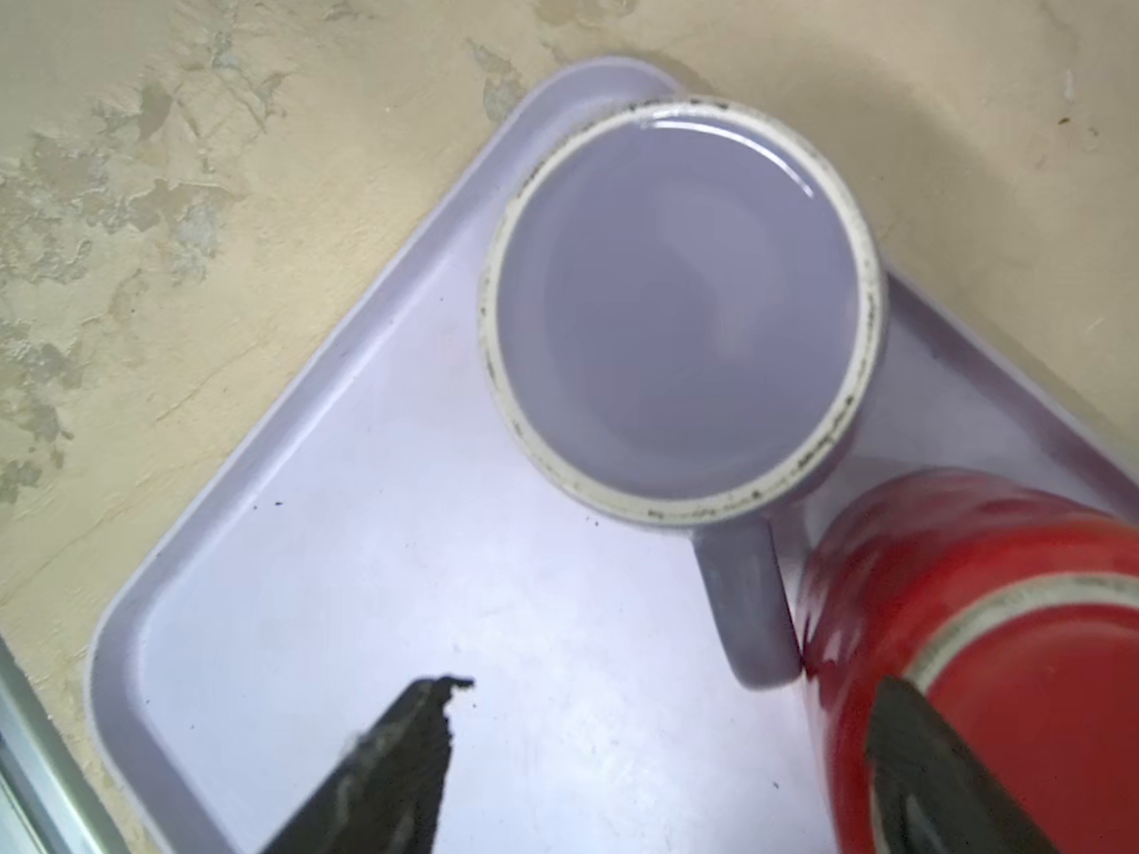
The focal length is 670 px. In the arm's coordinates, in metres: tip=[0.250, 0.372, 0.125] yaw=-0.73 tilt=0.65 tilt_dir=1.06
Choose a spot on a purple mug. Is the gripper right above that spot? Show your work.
Purple mug: pixel (677, 300)
Where the gripper would land: (713, 594)
Error right in the picture ~ 0.002 m
Error up in the picture ~ 0.062 m
Picture right, in the arm's axes = (cos(yaw), sin(yaw)) = (cos(-0.73), sin(-0.73)) = (0.745, -0.667)
Picture up, in the arm's axes = (-sin(yaw), cos(yaw)) = (0.667, 0.745)
Move = error right * picture right + error up * picture up = 0.002 * (0.745, -0.667) + 0.062 * (0.667, 0.745) = (0.043, 0.045) m
Goal = tip + move = (0.250, 0.372) + (0.043, 0.045) = (0.293, 0.417) m
Length of the move = sqrt(0.043**2 + 0.045**2) = 0.062 m
Lined up (within 0.02 m)? 0.062 >= 0.02, so no
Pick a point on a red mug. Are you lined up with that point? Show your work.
Red mug: pixel (1108, 689)
Where the gripper would land: (713, 594)
Error right in the picture ~ 0.068 m
Error up in the picture ~ 0.002 m
Picture right, in the arm's axes = (cos(yaw), sin(yaw)) = (cos(-0.73), sin(-0.73)) = (0.745, -0.667)
Picture up, in the arm's axes = (-sin(yaw), cos(yaw)) = (0.667, 0.745)
Move = error right * picture right + error up * picture up = 0.068 * (0.745, -0.667) + 0.002 * (0.667, 0.745) = (0.052, -0.044) m
Goal = tip + move = (0.250, 0.372) + (0.052, -0.044) = (0.302, 0.328) m
Length of the move = sqrt(0.052**2 + (-0.044)**2) = 0.068 m
Lined up (within 0.02 m)? 0.068 >= 0.02, so no
